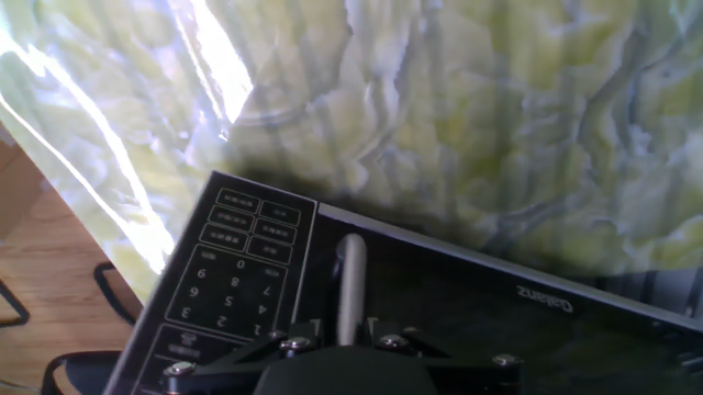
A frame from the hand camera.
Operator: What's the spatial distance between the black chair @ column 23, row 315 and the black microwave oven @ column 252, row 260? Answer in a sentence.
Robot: Taking depth into account, the black chair @ column 23, row 315 and the black microwave oven @ column 252, row 260 are 94.7 inches apart.
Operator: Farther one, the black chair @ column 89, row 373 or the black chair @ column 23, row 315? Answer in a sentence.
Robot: Comparing the black chair @ column 89, row 373 with the black chair @ column 23, row 315, the object at greater depth is the black chair @ column 23, row 315.
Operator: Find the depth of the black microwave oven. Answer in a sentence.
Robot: From where the picture was taken, the black microwave oven is about 12.0 inches away.
